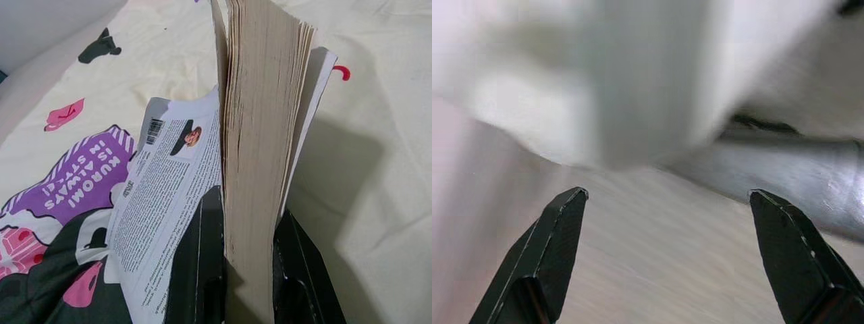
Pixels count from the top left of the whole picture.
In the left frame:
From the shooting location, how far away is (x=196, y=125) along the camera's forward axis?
0.598 feet

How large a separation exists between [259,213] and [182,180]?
0.286 feet

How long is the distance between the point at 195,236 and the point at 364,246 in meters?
0.078

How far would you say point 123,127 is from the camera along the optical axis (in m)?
0.302

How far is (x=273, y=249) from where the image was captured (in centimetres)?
7.4

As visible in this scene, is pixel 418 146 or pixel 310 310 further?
pixel 418 146

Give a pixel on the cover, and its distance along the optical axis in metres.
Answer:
(70, 179), 0.259 metres

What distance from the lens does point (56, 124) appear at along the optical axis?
43.6 centimetres

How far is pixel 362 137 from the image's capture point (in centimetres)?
14.3

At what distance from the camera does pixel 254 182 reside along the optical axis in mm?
77

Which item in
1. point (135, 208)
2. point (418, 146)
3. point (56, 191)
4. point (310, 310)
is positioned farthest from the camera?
point (56, 191)

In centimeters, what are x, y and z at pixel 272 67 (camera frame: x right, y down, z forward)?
(1.8, -2.8, 8.4)

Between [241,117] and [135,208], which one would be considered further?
[135,208]

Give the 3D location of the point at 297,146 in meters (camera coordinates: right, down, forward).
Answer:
(0.025, -0.004, 0.082)

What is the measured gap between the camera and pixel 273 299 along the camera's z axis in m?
0.071

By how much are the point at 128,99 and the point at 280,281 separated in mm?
320

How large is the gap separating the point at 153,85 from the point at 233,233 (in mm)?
284

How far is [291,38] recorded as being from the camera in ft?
0.282
